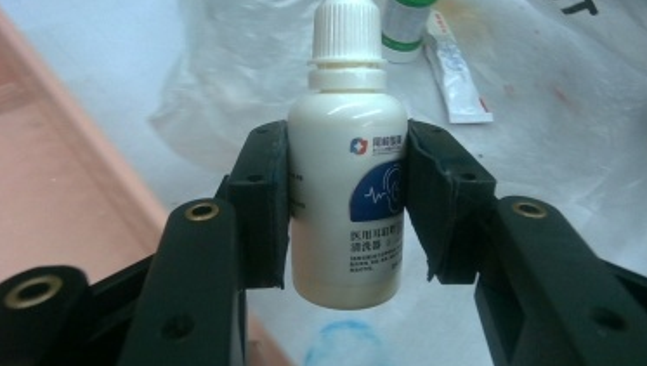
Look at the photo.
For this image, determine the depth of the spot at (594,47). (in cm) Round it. approximately 35 cm
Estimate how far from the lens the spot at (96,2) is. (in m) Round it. approximately 0.30 m
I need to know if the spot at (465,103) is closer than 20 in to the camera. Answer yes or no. yes
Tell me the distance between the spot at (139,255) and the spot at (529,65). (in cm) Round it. approximately 34 cm
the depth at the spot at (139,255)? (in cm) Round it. approximately 20 cm
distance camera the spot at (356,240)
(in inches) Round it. approximately 4 in
